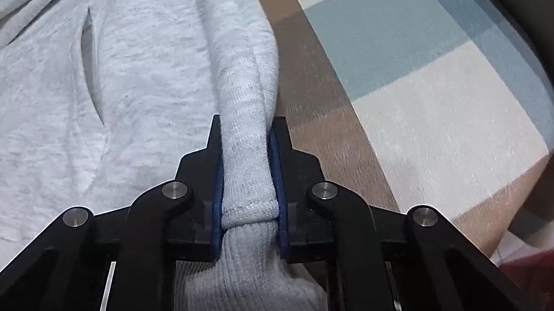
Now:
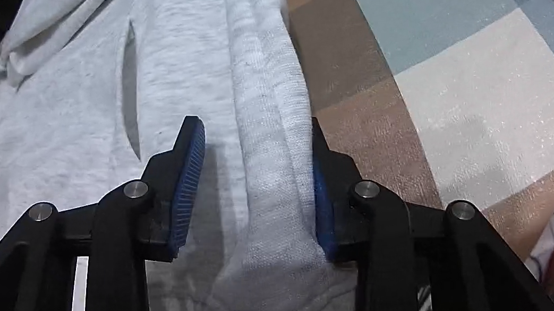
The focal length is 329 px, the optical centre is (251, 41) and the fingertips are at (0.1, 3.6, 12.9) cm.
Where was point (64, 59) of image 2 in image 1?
[16, 46]
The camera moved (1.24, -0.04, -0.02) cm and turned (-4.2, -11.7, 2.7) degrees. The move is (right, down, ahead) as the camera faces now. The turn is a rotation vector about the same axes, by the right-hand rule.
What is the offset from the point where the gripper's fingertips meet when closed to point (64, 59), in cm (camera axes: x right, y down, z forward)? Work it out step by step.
Match in image 1: (16, 46)
Lens distortion: too large to triangulate
Estimated depth ≈ 27.3 cm
Right of the camera ≈ -17.6 cm
Down from the camera ≈ 1.6 cm
Offset = (right, down, depth) − fingertips = (-17.6, 1.6, 27.3) − (0.1, 3.6, 12.9) = (-17.7, -2.0, 14.4) cm
Would the fingertips close on that exact spot? no
